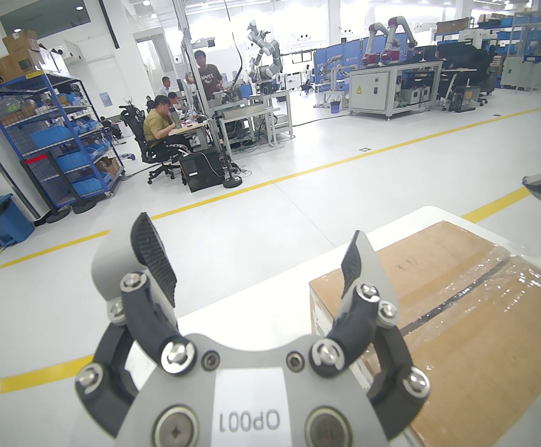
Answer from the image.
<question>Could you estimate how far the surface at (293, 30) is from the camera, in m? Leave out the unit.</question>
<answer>5.7</answer>
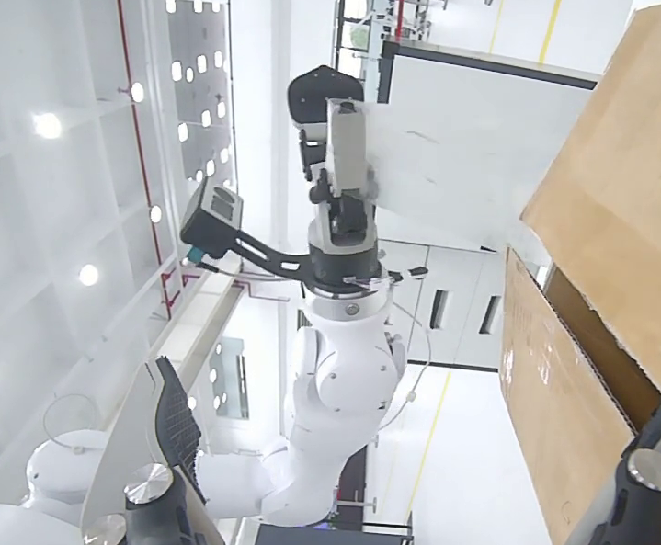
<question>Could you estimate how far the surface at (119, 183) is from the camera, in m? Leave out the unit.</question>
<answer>5.7</answer>
